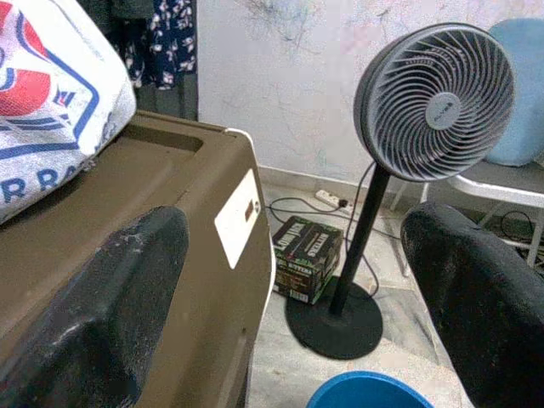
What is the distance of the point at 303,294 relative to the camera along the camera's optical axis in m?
1.000

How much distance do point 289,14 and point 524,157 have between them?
91.7 cm

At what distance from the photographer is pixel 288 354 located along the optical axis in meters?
0.907

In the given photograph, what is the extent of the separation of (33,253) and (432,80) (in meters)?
0.583

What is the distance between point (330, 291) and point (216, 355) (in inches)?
33.28

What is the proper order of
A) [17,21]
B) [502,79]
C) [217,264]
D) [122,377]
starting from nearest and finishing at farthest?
[122,377]
[17,21]
[217,264]
[502,79]

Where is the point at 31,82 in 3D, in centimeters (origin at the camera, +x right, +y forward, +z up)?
(-13.8, 19.6, 7.0)

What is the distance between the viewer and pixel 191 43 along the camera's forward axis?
105.6cm

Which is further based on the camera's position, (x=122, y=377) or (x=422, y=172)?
(x=422, y=172)

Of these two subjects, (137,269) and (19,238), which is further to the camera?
(19,238)

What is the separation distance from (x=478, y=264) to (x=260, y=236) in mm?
310

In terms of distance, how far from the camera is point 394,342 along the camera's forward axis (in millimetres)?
967

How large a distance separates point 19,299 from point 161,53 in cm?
80.3

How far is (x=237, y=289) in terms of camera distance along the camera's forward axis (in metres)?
0.308

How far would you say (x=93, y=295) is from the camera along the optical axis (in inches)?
2.32

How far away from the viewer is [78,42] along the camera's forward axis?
265 mm

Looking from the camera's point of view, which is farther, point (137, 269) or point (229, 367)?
point (229, 367)

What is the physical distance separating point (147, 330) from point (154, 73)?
92.4 cm

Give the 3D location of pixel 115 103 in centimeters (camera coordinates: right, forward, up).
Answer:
(-13.3, 28.8, 8.6)

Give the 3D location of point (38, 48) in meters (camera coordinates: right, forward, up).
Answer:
(-0.138, 0.201, 0.092)

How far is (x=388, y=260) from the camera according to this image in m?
1.227

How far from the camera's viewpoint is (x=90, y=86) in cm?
25.9

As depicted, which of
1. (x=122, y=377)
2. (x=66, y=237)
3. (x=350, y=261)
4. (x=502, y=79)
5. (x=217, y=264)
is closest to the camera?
(x=122, y=377)
